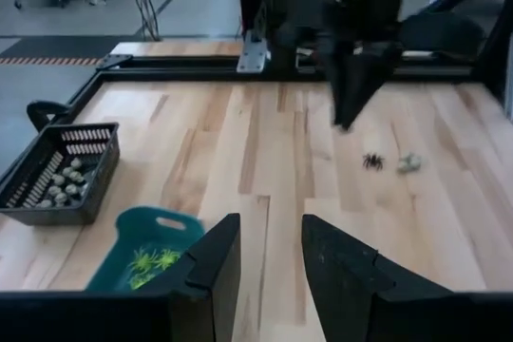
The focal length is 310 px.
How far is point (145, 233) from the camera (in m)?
0.34
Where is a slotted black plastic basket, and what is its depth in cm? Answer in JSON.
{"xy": [66, 142], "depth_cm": 45.8}
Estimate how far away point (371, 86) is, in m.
0.28
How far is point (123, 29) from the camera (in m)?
2.96
